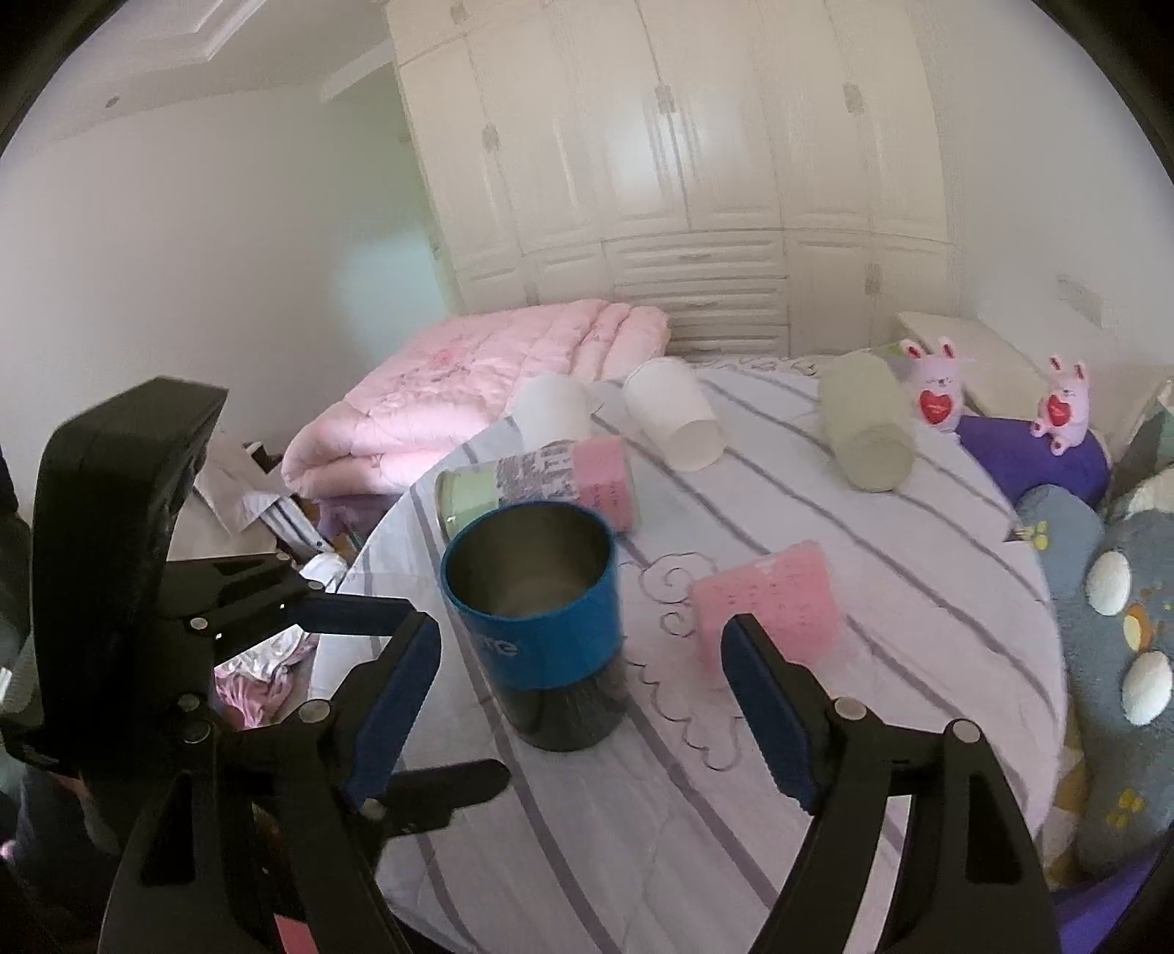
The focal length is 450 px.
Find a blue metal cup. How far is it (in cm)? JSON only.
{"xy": [527, 577], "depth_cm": 19.5}
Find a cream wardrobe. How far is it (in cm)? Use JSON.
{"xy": [735, 166], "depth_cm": 137.3}
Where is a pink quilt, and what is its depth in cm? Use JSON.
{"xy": [454, 379], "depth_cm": 111.0}
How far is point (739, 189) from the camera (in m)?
1.432
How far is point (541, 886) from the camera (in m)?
0.142
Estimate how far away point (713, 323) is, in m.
1.839
